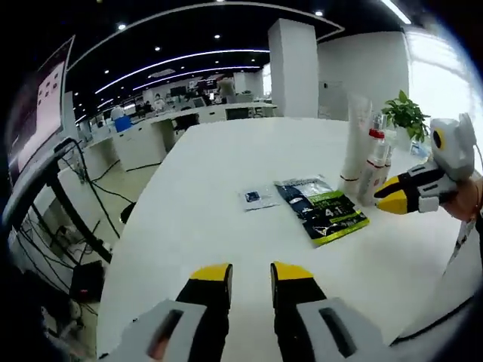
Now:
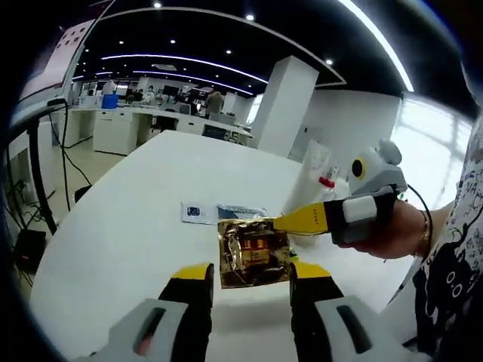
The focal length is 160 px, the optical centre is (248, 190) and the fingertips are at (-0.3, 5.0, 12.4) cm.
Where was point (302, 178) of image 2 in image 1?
[353, 135]
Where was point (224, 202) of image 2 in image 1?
[279, 178]
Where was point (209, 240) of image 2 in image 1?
[280, 221]
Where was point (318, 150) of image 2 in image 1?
[359, 103]
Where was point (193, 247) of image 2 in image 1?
[265, 232]
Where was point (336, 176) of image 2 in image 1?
[384, 126]
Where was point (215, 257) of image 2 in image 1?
[291, 235]
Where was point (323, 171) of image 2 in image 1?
[370, 123]
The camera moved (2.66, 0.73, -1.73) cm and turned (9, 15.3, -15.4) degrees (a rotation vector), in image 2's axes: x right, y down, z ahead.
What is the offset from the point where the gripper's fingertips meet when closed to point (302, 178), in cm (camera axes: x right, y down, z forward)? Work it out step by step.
Same point in image 1: (353, 135)
Lens distortion: too large to triangulate
Depth ≈ 27.1 cm
Right of the camera ≈ 9.5 cm
Down from the camera ≈ -2.2 cm
Offset = (right, down, depth) − fingertips = (9.5, -2.2, 27.1) − (-0.3, 5.0, 12.4) = (9.8, -7.2, 14.7) cm
Is that point where the fingertips would close? no
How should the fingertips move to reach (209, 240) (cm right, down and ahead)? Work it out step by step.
Same point in image 1: (280, 221)
Lens distortion: too large to triangulate
Depth ≈ 23.1 cm
Right of the camera ≈ -6.0 cm
Down from the camera ≈ 7.6 cm
Offset = (right, down, depth) − fingertips = (-6.0, 7.6, 23.1) − (-0.3, 5.0, 12.4) = (-5.7, 2.6, 10.7) cm
Is that point where the fingertips would close? no
